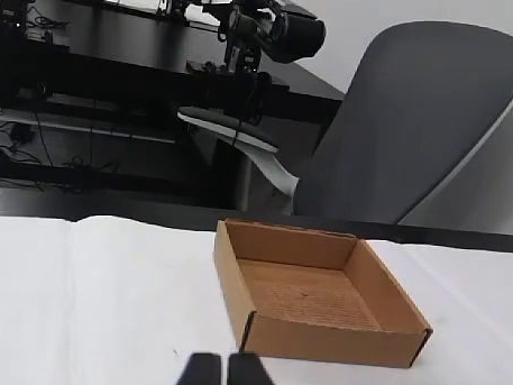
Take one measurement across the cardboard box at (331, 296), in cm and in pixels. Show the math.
Real size: about 16.3 cm
Edge pixels: (222, 285), (416, 306)
Size in pixels = sqrt((416 - 222)^2 + (306 - 285)^2) = 195 px
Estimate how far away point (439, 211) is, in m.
1.158
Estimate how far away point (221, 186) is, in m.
2.303
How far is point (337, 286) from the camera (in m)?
0.542
